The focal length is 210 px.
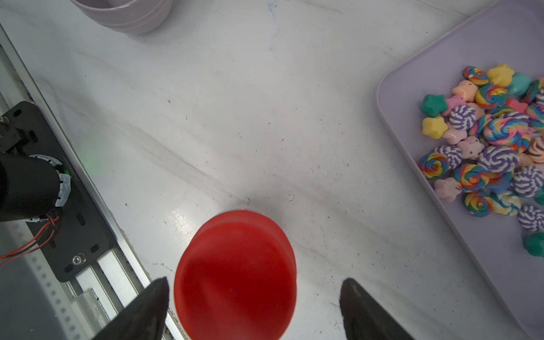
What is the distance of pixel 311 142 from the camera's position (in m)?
0.248

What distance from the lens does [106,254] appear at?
0.223 m

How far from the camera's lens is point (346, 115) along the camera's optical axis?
25.3cm

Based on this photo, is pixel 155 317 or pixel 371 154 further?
pixel 371 154

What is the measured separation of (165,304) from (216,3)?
0.991ft

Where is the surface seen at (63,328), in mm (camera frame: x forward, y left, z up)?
(213, 232, -165)

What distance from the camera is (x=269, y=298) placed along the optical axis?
10.6 centimetres

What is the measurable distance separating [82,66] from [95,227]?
186 millimetres

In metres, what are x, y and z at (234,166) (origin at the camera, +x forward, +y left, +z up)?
(0.240, 0.045, 0.004)

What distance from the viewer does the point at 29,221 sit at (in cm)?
20.4

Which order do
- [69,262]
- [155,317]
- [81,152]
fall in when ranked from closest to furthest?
[155,317]
[69,262]
[81,152]

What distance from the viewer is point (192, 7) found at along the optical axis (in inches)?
10.04

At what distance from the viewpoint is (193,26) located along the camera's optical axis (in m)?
0.253

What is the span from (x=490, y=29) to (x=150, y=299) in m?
0.403

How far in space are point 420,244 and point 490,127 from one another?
5.22 inches

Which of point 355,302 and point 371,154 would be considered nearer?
point 355,302

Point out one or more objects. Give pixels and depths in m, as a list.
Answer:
- red lid (234,285): 0.104 m

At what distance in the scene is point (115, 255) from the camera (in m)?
0.224
